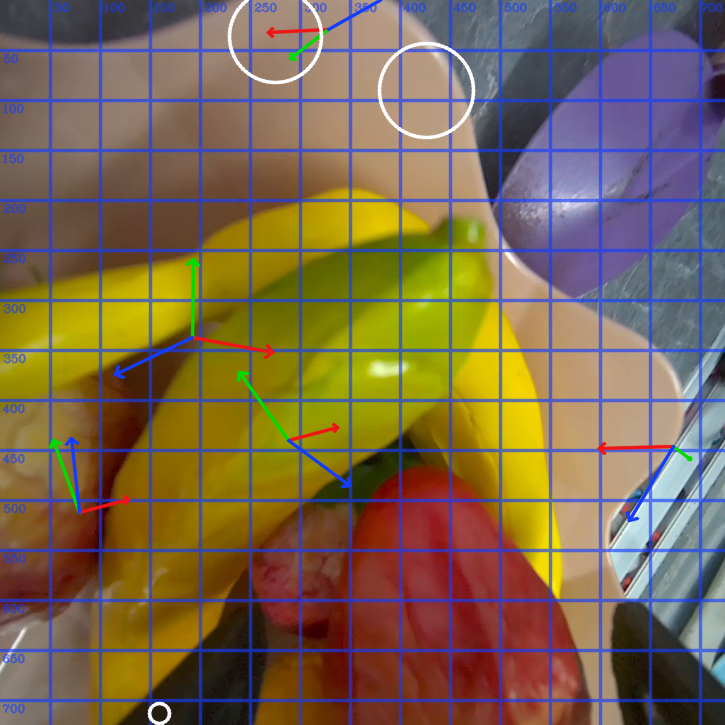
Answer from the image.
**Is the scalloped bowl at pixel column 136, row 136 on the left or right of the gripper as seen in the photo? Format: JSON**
{"value": "left"}

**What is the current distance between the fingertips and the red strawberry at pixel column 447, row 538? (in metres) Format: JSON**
{"value_m": 0.025}

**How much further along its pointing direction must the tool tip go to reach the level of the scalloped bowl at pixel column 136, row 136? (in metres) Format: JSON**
{"value_m": 0.023}

